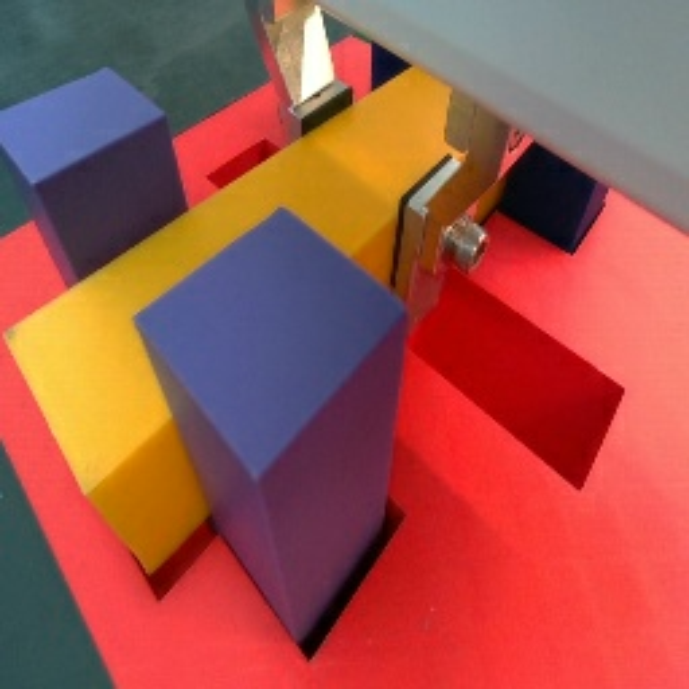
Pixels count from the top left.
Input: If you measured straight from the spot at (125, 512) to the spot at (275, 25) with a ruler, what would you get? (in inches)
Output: 4
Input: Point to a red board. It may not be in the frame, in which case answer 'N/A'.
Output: (536, 512)
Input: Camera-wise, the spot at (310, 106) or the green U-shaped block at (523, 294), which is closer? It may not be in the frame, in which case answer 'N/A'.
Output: N/A
